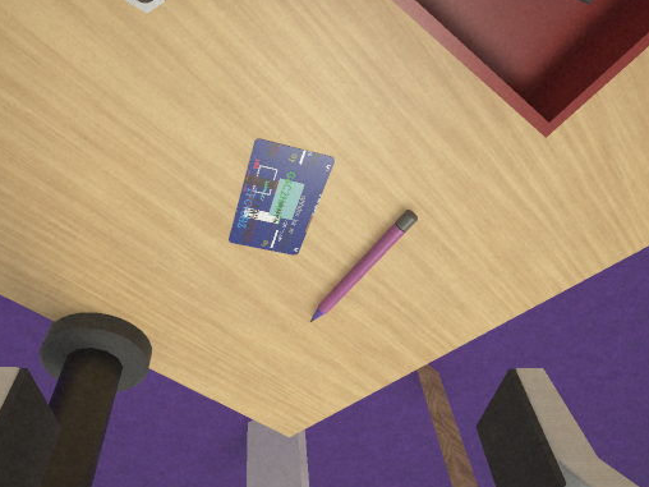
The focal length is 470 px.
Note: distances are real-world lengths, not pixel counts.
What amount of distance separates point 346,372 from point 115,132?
0.303 m

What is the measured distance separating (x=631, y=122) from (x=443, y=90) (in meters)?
0.129

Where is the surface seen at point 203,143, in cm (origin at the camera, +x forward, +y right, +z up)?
(29.4, -7.7, 6.3)

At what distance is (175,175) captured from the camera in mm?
306

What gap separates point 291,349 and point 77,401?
182mm

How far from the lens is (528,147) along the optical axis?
0.323 meters

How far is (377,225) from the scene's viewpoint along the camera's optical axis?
13.79 inches

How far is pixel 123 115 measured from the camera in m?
0.277

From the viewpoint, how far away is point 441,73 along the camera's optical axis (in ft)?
0.935

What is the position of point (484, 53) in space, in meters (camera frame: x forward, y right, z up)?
(0.277, 0.089, 0.107)

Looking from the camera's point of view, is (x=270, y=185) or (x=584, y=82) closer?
(x=584, y=82)

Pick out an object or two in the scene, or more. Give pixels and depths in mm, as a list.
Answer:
- pen (367, 262): 359 mm
- card (279, 197): 324 mm

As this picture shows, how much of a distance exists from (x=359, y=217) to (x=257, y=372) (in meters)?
0.198

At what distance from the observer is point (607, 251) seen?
39.1cm

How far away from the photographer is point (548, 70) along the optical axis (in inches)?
11.37

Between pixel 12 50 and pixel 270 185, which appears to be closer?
pixel 12 50

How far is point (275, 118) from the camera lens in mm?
289
